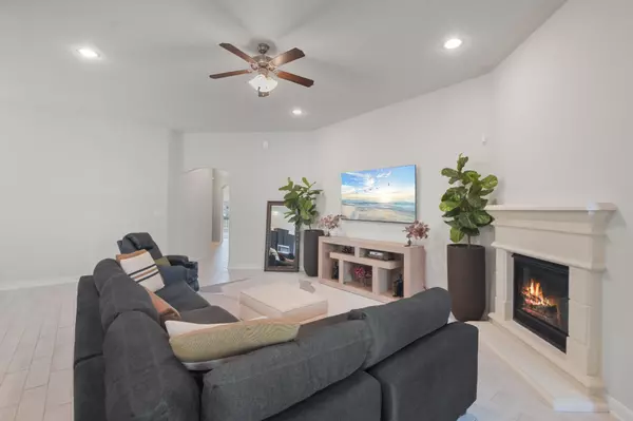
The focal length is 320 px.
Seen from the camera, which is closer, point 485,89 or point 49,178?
point 485,89

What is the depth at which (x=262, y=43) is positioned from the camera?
298 centimetres

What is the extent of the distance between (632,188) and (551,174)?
0.71 meters

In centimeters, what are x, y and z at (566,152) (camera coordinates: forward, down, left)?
(246, -45, -193)

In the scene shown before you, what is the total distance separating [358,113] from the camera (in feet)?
17.2

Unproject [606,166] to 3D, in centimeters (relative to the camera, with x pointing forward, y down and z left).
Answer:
(212, -30, -193)

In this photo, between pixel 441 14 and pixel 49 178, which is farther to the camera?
pixel 49 178

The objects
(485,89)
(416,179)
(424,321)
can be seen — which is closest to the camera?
(424,321)

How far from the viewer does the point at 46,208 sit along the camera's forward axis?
5.22 metres

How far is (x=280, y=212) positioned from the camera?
254 inches

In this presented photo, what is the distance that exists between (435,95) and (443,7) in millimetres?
1873

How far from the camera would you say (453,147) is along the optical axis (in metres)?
4.04

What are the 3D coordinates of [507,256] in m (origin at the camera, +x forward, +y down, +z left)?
(3.12, 0.45, -1.88)

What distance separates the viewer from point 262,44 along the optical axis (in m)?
2.98

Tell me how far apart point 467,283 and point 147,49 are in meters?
4.03

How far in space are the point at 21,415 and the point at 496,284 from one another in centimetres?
393

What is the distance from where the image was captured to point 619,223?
203cm

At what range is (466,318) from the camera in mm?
3492

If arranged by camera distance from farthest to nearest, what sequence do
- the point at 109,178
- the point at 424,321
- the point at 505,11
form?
the point at 109,178 → the point at 505,11 → the point at 424,321

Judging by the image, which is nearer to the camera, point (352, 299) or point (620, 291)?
point (620, 291)

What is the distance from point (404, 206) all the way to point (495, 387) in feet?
8.64

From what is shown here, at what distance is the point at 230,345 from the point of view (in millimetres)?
1141

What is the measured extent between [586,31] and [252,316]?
3.44 m
